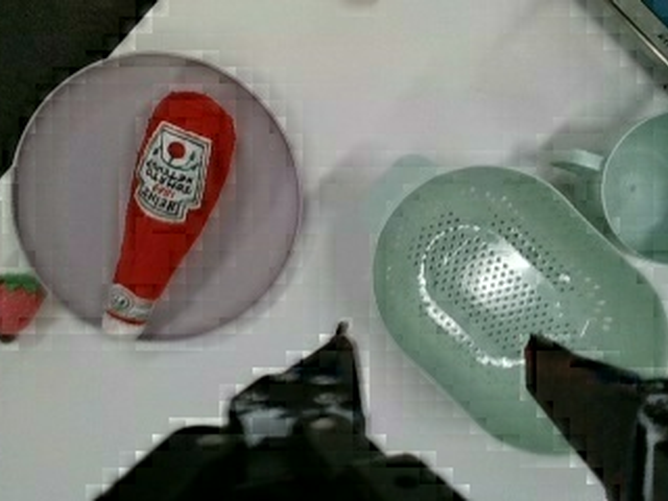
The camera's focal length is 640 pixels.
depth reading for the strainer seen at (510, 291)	21.9 inches
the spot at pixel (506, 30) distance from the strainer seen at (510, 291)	9.3 inches
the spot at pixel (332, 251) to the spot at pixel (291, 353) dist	3.9 inches
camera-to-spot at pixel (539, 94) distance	23.1 inches
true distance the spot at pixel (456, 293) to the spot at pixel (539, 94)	7.8 inches
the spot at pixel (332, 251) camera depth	22.6 inches
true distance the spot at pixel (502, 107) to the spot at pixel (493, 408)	10.4 inches
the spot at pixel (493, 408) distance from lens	21.4 inches
